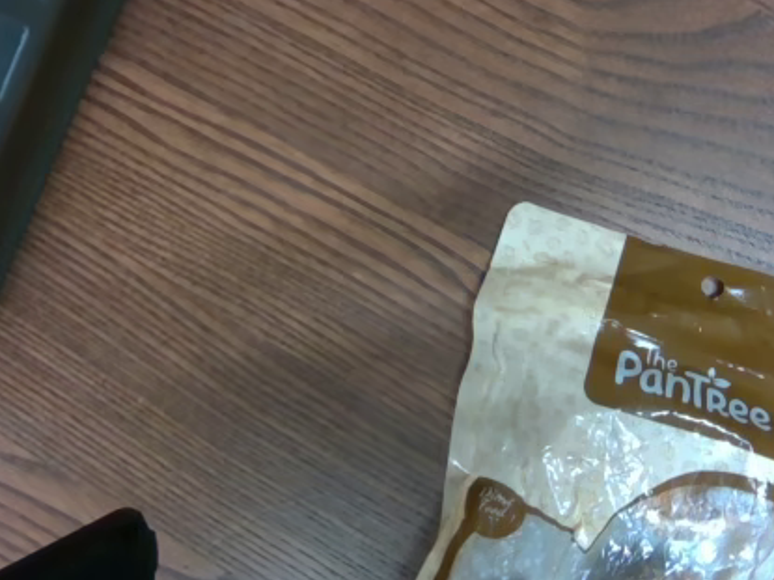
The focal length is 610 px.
- Robot self-check: advance 0.19 meters in gripper direction; still short of the Pantree snack pouch? Answer in JSON.
- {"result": false}
- What lateral offset do the fingertips have to make up to be aligned with the Pantree snack pouch? In metres, please. Answer in JSON. Use signs: + is right.
- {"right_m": 0.076}
